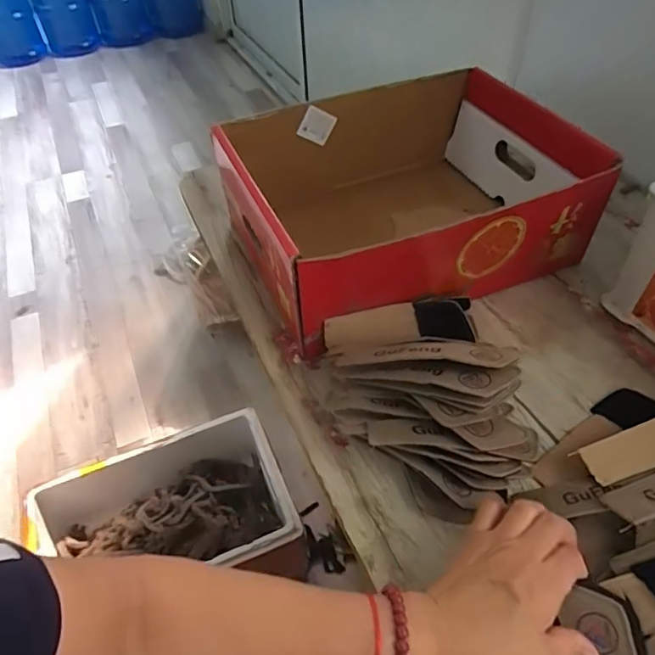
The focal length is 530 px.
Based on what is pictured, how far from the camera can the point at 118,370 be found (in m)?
1.331

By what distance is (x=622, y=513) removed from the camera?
0.405m

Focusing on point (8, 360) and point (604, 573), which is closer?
point (604, 573)

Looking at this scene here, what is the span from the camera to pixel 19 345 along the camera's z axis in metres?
1.465

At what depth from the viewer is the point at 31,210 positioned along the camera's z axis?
198.0cm

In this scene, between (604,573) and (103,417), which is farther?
(103,417)

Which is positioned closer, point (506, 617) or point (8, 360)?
point (506, 617)

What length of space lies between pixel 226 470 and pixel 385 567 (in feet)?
2.166

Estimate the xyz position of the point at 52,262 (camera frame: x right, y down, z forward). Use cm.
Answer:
(-90.1, -21.2, 173.2)

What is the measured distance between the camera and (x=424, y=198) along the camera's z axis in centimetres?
78.8

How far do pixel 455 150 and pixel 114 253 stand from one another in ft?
4.338

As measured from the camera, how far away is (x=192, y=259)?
1222mm

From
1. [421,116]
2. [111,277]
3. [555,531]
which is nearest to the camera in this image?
[555,531]

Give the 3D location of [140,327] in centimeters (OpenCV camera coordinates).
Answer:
(-51.9, 0.1, 146.9)

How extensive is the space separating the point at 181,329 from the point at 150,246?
456 mm

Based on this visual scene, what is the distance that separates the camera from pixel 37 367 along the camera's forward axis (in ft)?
4.645

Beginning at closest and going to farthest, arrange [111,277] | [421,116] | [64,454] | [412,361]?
1. [412,361]
2. [421,116]
3. [64,454]
4. [111,277]

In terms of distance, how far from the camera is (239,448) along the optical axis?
1.007 metres

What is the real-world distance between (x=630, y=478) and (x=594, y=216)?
310mm

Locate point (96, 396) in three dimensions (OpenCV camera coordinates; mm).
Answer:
(-551, 165, 1262)

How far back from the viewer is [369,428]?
0.456 metres

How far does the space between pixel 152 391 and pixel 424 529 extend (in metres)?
0.943

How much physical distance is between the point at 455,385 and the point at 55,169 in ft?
7.525
